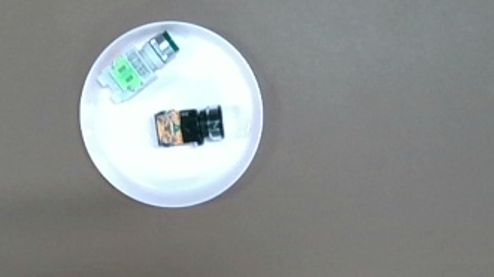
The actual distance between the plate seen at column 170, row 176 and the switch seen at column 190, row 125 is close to 6.2 cm.
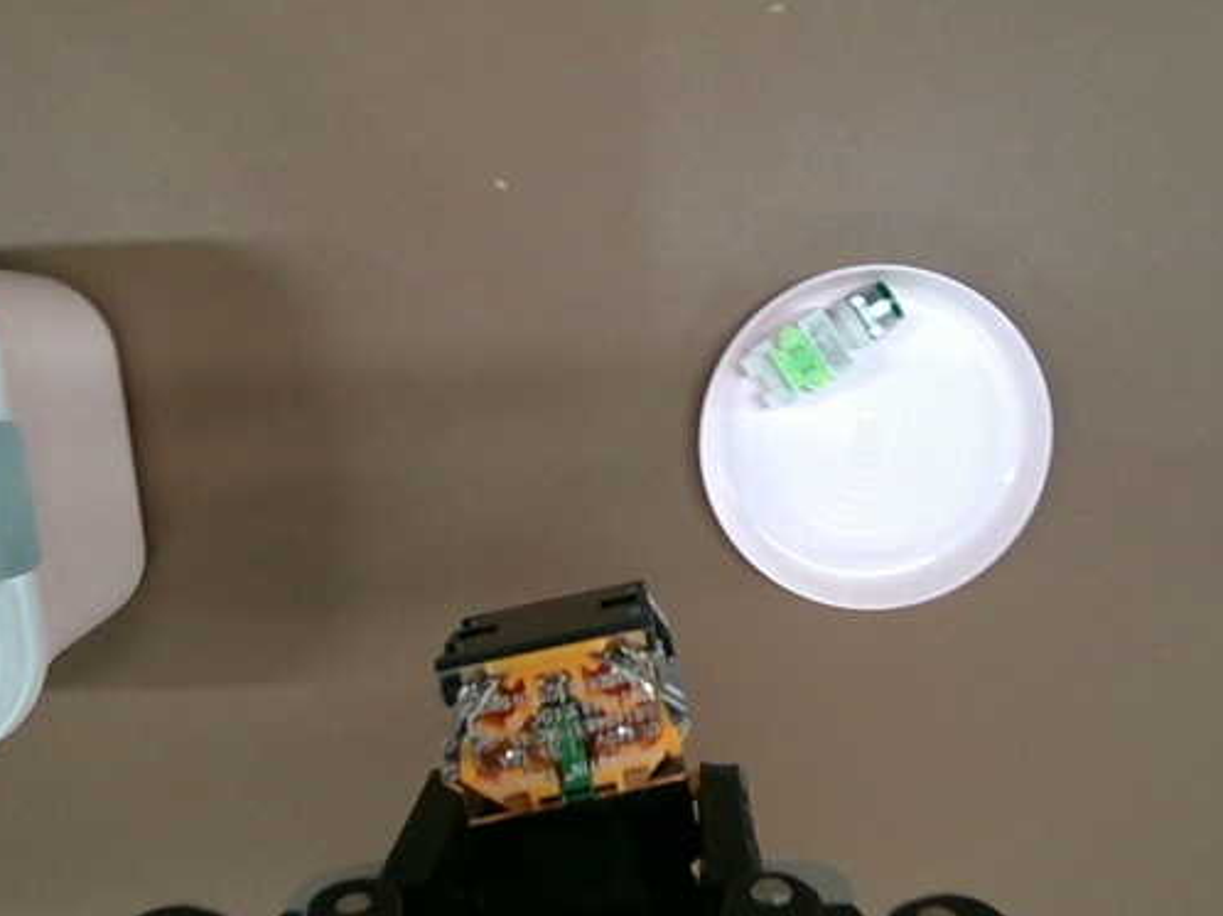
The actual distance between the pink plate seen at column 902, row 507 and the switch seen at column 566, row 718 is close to 40.2 cm.
